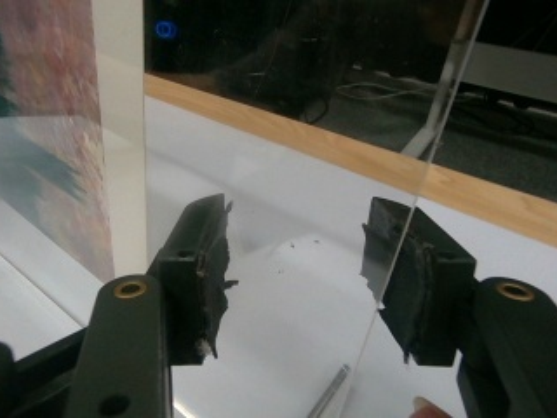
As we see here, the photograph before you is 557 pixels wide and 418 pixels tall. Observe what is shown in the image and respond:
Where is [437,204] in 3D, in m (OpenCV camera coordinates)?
(0.132, -0.004, 0.321)

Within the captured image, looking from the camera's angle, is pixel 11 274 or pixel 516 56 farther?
pixel 516 56

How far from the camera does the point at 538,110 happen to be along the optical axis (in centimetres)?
179.3

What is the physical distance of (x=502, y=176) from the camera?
1454 millimetres

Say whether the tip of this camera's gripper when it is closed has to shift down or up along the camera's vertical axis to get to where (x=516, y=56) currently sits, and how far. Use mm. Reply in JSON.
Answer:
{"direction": "up", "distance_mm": 567}

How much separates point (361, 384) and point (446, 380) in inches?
1.86

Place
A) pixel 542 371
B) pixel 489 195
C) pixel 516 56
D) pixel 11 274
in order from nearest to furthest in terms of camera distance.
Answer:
1. pixel 542 371
2. pixel 11 274
3. pixel 489 195
4. pixel 516 56

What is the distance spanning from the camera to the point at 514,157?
1.551 m

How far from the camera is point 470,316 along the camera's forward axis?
7.2cm

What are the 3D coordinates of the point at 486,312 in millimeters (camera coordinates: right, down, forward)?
(35, 18, 66)

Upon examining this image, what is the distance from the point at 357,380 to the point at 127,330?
0.590 feet

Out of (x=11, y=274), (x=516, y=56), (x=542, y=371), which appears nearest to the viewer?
(x=542, y=371)

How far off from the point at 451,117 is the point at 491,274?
170.8cm

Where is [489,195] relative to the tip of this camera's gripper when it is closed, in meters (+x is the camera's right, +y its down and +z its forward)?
(0.195, -0.019, 0.252)

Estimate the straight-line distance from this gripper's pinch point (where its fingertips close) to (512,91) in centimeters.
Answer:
170.6

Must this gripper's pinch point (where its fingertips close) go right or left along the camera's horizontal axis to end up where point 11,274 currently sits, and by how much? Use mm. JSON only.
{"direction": "left", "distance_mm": 187}

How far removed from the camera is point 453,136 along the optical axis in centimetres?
165.8

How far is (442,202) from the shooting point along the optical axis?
357 millimetres

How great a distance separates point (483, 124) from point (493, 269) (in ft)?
5.583

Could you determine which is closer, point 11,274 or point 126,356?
point 126,356

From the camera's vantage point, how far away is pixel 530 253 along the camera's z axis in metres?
0.285

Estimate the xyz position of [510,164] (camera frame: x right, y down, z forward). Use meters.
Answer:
(0.907, -0.174, 1.515)

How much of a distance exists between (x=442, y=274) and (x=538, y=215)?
0.337 meters

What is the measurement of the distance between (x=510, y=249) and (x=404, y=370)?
0.139 metres

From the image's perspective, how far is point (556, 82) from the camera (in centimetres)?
142.2

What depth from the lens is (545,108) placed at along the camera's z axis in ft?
5.803
